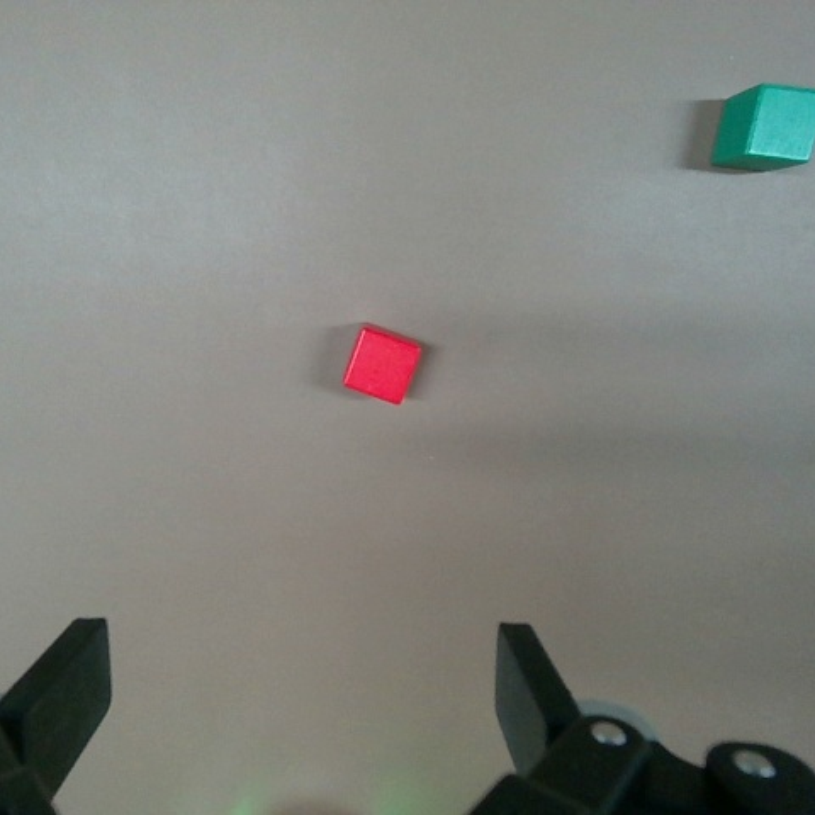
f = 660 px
### The red block near (382, 364) — how wide is it in reality? Tell me briefly.
About 5.1 cm across.

